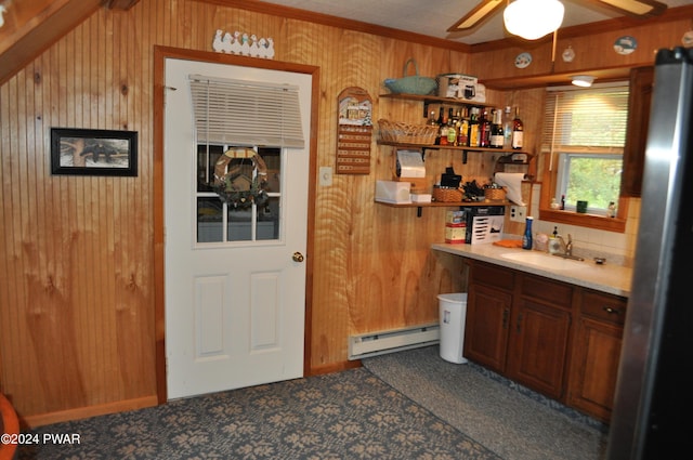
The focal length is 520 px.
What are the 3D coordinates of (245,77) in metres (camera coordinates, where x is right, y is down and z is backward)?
(-0.63, -0.96, -3.25)

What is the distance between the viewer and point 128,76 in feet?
9.68

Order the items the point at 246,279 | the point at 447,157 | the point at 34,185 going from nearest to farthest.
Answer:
the point at 34,185, the point at 246,279, the point at 447,157

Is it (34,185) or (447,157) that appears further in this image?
(447,157)

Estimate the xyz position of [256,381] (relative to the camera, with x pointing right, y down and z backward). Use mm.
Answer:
(-615, 1030, -3527)

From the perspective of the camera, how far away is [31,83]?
2.73m

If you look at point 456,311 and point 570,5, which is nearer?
point 570,5

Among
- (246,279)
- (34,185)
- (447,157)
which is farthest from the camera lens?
(447,157)

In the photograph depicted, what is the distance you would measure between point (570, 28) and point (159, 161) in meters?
2.74

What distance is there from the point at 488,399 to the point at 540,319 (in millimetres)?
634

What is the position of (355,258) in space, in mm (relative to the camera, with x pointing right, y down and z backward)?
(68, 209, -3848)

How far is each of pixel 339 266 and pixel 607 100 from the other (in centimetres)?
222

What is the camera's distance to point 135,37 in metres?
2.94

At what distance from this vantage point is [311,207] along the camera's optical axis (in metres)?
3.56

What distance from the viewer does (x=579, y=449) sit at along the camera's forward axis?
9.52ft

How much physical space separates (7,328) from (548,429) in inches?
124

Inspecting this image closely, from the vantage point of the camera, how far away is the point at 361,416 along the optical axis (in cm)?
321

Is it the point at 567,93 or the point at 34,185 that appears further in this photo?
the point at 567,93

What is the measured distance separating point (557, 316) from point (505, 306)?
0.42 metres

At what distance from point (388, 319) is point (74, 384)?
2188 millimetres

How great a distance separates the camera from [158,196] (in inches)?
121

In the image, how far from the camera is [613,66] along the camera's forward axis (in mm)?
3201

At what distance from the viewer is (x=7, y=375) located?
2852 millimetres
